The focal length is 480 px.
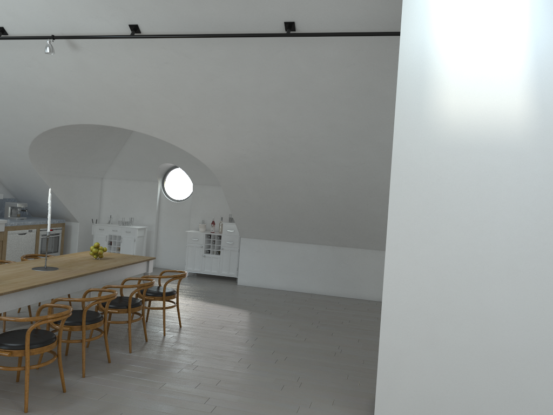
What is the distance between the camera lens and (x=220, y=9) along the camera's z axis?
5.27 meters

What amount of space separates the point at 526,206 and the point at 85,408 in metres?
3.65

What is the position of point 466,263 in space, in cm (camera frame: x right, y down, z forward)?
(138, 51, 347)

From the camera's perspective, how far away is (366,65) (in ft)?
18.0

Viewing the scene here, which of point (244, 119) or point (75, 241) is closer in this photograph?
point (244, 119)

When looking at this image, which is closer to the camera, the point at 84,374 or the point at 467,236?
the point at 467,236

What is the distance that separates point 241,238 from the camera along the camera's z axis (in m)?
9.19

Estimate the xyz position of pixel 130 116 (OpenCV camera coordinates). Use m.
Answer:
(-2.13, -1.11, 7.00)

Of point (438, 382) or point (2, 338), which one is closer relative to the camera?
point (438, 382)

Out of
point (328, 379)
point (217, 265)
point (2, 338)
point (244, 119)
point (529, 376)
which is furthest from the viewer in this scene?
point (217, 265)

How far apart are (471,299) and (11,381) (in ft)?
12.6

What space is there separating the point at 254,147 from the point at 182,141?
111cm

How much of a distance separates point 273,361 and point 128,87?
159 inches

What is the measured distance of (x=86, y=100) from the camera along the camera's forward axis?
6.90 m

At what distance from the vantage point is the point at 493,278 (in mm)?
3422

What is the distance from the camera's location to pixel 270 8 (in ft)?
16.8

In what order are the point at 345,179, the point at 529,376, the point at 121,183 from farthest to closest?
the point at 121,183, the point at 345,179, the point at 529,376

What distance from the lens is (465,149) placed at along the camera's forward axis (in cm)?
348

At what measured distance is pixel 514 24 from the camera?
3427mm

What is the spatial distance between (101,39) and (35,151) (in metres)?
3.38

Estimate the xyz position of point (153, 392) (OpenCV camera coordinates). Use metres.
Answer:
(-1.06, 1.71, 4.12)

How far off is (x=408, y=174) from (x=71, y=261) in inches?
165

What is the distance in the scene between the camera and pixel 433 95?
3.54 metres
